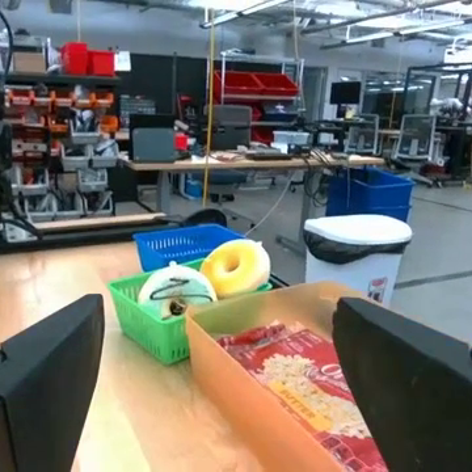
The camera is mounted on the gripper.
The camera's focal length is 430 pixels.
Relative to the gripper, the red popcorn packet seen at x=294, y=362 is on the right.
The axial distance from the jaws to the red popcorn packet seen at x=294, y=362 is 0.213 meters.
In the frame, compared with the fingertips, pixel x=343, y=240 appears higher.
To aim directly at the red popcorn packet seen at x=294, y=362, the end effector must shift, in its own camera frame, down.
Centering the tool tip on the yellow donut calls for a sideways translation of 0.057 meters to the right.
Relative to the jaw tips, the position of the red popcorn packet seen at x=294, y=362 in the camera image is lower.
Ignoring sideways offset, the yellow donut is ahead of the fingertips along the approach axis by 0.346 meters.
